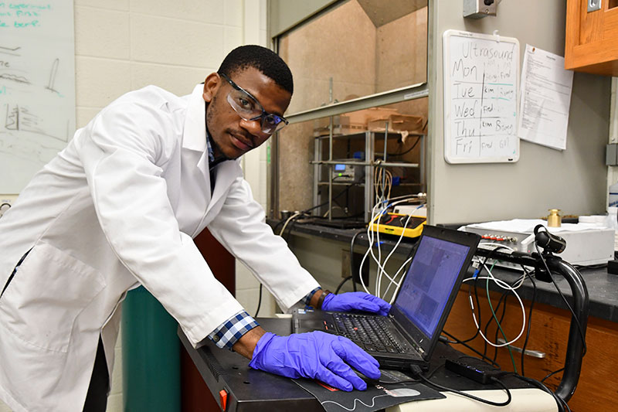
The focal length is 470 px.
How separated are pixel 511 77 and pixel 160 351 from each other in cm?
154

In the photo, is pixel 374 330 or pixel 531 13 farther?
pixel 531 13

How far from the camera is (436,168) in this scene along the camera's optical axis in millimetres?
1297

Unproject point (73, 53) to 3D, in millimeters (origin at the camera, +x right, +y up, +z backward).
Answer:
(-995, 642, -1998)

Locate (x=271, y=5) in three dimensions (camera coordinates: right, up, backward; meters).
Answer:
(-0.18, 0.98, -2.33)

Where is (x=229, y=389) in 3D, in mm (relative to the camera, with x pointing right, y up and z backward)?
(-115, -266, -688)

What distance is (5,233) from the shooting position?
4.08 ft

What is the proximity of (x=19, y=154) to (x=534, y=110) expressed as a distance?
1.95 metres

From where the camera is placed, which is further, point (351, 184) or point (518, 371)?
point (351, 184)

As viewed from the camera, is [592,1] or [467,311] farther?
[592,1]

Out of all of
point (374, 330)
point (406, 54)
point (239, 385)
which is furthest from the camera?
point (406, 54)

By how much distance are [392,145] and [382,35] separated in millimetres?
487

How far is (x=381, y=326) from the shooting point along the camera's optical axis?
998 millimetres

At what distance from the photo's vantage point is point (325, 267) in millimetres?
2070

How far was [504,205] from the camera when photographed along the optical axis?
56.0 inches

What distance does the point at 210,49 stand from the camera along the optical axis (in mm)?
2260

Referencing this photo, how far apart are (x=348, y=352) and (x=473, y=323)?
1.76ft

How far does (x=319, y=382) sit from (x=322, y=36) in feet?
5.97

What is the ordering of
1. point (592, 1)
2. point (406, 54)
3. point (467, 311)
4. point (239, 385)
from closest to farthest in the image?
1. point (239, 385)
2. point (467, 311)
3. point (592, 1)
4. point (406, 54)

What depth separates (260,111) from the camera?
1069 millimetres

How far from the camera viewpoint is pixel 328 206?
2.18 metres

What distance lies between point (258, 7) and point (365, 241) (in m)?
1.43

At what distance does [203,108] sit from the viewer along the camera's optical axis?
1.20 metres
